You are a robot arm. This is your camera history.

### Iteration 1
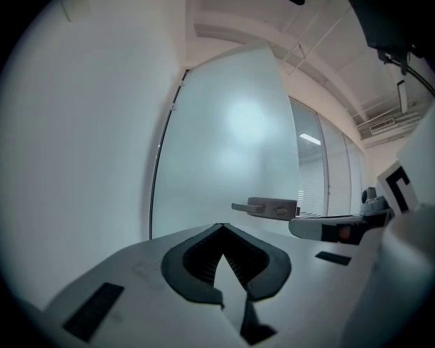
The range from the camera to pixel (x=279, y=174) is 94.1 cm.
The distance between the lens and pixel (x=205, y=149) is 86.6 cm.

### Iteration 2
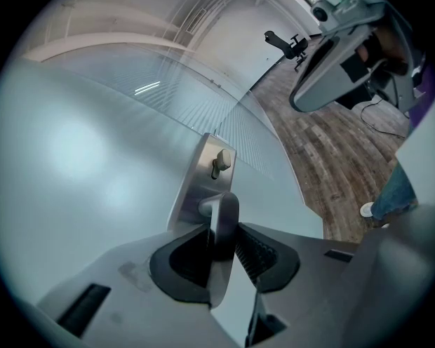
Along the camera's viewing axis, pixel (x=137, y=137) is 23.6 cm out.
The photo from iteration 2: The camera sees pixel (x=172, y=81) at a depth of 50.0 cm.
